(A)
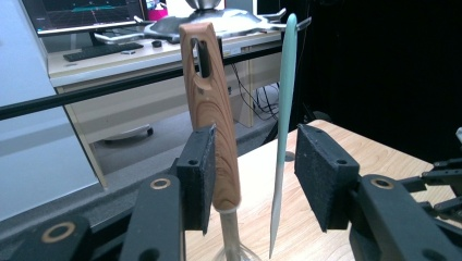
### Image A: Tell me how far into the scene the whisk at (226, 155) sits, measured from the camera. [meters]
around 0.14 m

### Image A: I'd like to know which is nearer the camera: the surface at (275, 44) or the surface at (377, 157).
the surface at (377, 157)

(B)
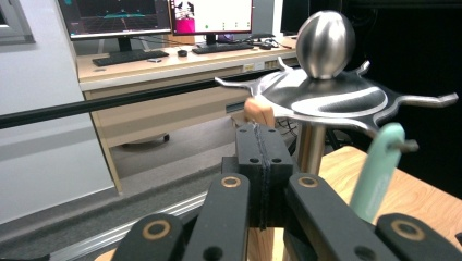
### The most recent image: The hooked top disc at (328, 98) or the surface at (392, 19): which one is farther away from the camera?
the surface at (392, 19)

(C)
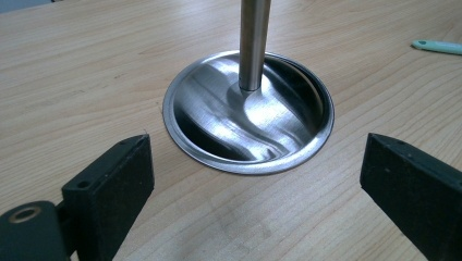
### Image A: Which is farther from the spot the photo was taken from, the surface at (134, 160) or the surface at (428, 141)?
the surface at (134, 160)

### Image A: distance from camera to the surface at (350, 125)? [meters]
around 1.62 m

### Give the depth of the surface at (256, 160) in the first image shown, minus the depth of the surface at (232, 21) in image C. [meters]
0.36 m

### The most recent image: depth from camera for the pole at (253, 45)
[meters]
around 0.16 m

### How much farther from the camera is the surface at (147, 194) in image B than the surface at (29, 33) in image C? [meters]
1.16 m

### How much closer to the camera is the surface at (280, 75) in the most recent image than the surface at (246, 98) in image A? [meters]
1.63 m

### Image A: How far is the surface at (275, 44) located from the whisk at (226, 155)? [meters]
around 1.77 m

